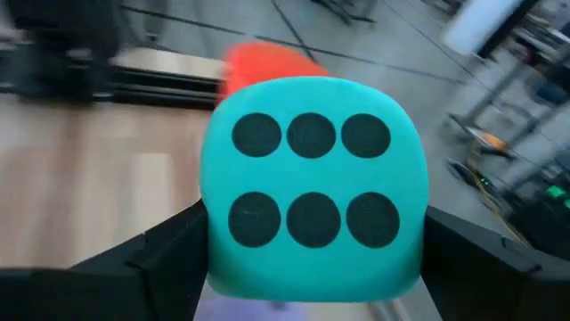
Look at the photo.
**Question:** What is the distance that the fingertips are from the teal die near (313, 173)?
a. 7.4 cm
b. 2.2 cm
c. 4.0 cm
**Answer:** b.

